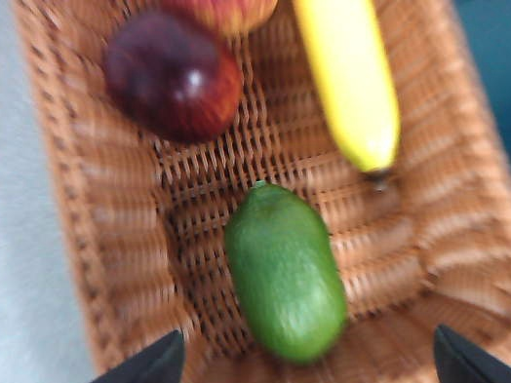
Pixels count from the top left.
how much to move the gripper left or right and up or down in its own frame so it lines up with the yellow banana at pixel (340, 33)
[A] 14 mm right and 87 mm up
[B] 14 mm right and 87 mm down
A

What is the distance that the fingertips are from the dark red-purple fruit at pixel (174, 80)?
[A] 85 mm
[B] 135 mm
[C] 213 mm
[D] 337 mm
B

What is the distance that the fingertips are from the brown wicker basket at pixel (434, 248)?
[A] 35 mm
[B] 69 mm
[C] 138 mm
C

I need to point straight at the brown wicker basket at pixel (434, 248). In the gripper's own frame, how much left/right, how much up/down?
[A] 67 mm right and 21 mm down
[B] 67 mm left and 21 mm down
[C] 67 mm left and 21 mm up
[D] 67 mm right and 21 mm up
A

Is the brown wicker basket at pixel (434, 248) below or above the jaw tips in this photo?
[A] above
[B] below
A

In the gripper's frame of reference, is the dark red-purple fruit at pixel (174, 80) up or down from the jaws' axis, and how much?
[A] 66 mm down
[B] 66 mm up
B

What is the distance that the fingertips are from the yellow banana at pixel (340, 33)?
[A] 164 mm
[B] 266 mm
A

